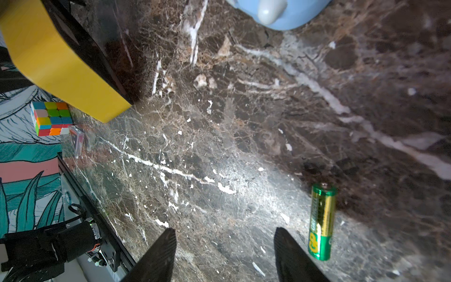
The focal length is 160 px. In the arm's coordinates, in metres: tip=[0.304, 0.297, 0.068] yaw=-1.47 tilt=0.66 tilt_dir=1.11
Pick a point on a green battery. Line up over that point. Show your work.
Green battery: pixel (321, 214)
Spot straight below the gripper: (258, 199)
Offset right in the image ≈ 0.047 m
Offset up in the image ≈ 0.007 m, ignoring height (the point only appears below the landing spot because of the viewpoint)
Image right, in the arm's axes = (cos(yaw), sin(yaw)) = (cos(-1.47), sin(-1.47)) = (0.101, -0.995)
Image up, in the arm's axes = (-sin(yaw), cos(yaw)) = (0.995, 0.101)
Move = offset right × image right + offset up × image up = 0.047 × (0.101, -0.995) + 0.007 × (0.995, 0.101) = (0.012, -0.046) m
New position = tip + move = (0.304, 0.297) + (0.012, -0.046) = (0.316, 0.251) m
Distance to move = √(0.012² + (-0.046)²) = 0.048 m
Already lined up (within 0.02 m)? 0.048 ≥ 0.02, so no
